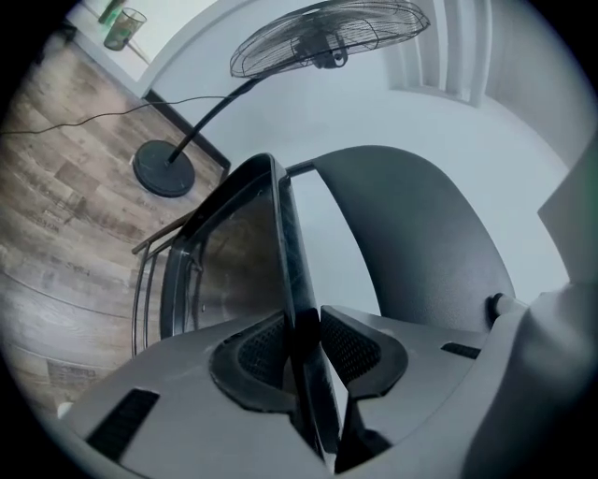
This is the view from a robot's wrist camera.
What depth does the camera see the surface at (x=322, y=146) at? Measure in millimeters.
671 mm

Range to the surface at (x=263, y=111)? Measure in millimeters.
794 mm

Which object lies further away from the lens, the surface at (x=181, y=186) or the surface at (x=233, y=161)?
the surface at (x=233, y=161)

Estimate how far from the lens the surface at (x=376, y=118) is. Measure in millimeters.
610 mm

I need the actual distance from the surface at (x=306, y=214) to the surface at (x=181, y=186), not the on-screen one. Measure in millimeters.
769 mm

